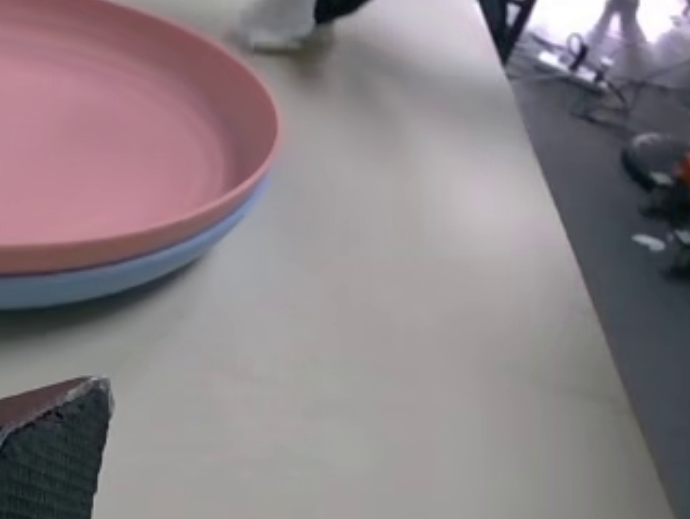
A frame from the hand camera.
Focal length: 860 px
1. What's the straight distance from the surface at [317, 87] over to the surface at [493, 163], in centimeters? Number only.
9
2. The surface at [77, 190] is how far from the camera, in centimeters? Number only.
29
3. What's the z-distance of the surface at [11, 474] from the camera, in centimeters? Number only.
7
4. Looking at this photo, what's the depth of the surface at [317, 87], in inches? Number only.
16
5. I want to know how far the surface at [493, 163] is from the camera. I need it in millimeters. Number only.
399
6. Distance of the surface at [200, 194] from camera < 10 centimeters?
No
